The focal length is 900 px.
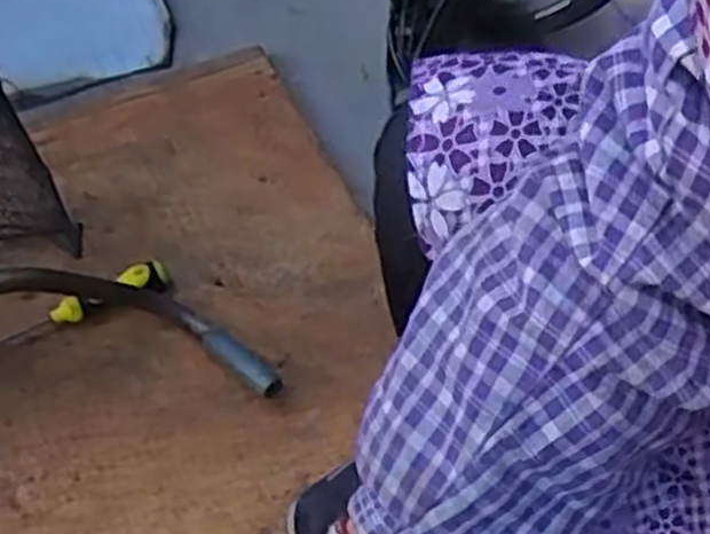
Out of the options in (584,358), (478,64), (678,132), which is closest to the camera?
(678,132)

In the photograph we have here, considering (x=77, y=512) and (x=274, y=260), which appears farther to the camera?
(x=274, y=260)

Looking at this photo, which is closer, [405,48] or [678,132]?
[678,132]

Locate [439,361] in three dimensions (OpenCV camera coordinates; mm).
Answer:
(36, 40, 376)

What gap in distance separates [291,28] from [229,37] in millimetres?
84

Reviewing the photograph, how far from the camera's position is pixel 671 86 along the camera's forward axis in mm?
280

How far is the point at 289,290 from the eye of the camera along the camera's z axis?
3.184ft

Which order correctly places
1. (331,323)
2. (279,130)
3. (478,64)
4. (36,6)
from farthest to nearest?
(36,6) → (279,130) → (331,323) → (478,64)

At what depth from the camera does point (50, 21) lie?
1.267 metres

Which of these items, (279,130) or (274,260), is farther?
(279,130)

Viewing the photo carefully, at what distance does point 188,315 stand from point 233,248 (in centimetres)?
10.2

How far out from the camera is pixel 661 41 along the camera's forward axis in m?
0.278

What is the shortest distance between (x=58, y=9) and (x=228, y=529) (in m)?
0.772

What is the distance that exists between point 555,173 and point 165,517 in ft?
2.012

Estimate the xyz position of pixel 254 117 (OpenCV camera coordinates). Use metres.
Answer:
(-0.114, -0.173, 1.125)

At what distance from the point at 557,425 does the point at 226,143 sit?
81.2 cm

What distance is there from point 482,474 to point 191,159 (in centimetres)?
79.0

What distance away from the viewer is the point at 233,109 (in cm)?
113.5

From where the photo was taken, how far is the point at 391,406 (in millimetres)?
385

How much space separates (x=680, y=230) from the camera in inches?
12.71

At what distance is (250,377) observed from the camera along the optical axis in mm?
896

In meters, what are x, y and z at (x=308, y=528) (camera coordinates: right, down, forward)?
(-0.041, 0.232, 0.784)

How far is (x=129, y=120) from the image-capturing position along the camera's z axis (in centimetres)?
113.0
